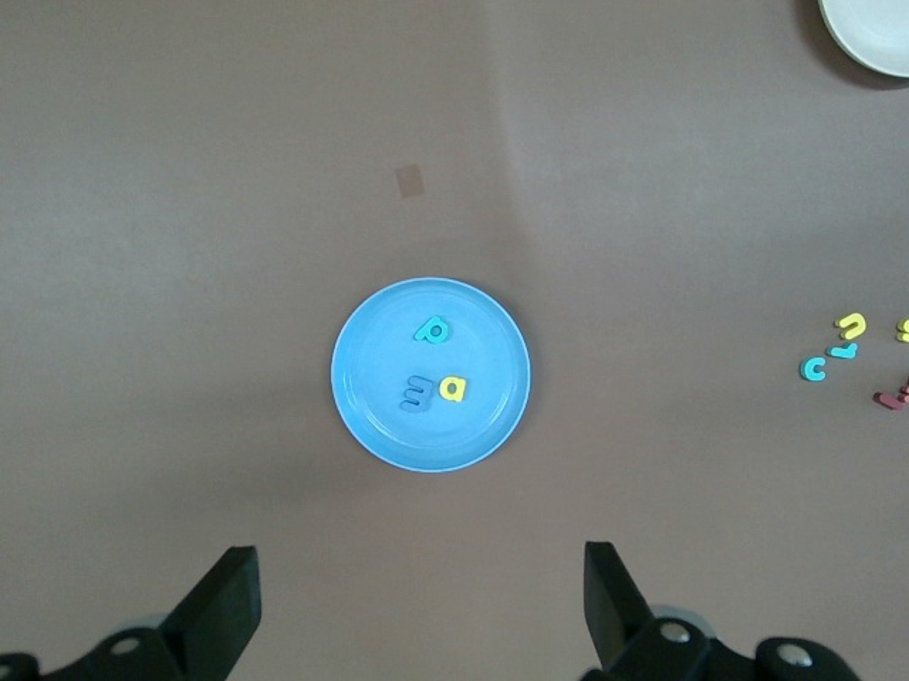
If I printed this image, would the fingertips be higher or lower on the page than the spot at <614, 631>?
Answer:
In the image, the fingertips appear higher than the spot at <614, 631>.
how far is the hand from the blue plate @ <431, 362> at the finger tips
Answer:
Something like 0.402 metres.
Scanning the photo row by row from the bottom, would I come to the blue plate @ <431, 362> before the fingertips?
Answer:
No.
